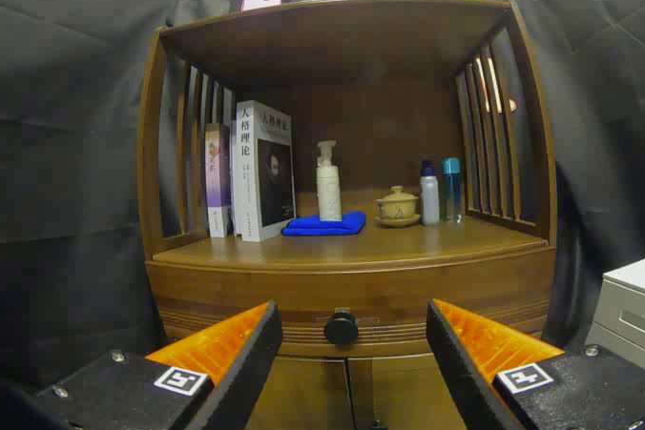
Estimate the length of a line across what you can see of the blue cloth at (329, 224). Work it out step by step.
Real size: about 14.4 cm
Edges: (284, 228), (365, 222)
Size in the image = sqrt((365 - 284)^2 + (228 - 222)^2) = 81 px
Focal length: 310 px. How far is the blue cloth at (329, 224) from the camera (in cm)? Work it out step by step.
Depth = focal length * real size / size in the image = 310 * 14.4 / 81 = 55.1 cm
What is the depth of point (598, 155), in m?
0.904
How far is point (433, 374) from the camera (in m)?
0.308
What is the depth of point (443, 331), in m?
0.113
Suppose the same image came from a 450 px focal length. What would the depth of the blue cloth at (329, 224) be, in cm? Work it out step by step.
Depth = focal length * real size / size in the image = 450 * 14.4 / 81 = 80.0 cm
